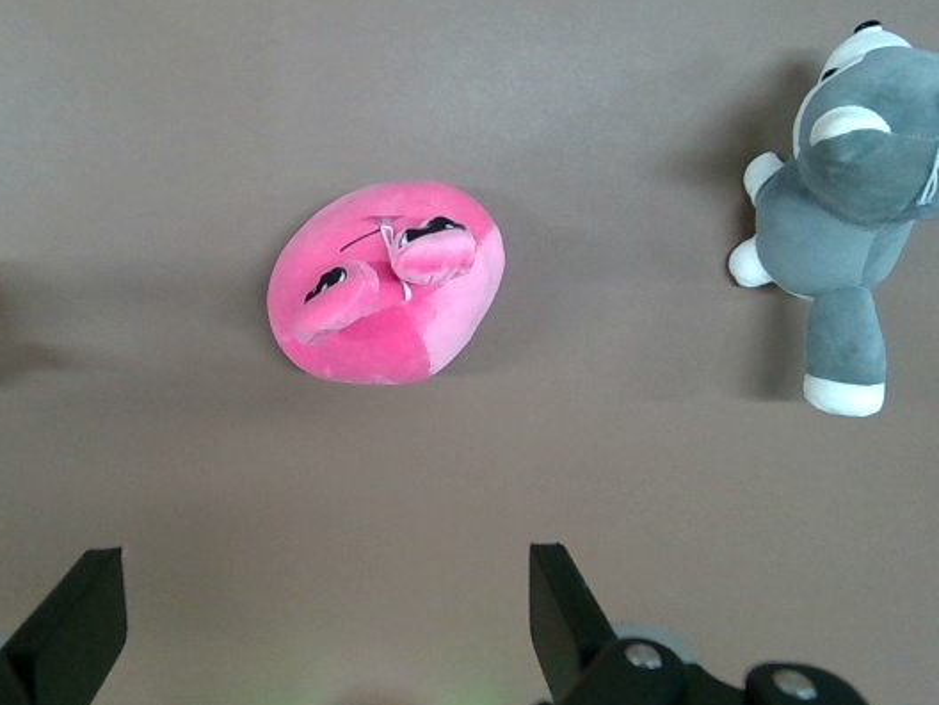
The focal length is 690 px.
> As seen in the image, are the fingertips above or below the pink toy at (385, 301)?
Below.
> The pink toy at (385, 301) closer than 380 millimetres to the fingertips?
Yes.
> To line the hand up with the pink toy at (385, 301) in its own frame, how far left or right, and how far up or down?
21 millimetres right; 29 millimetres up.
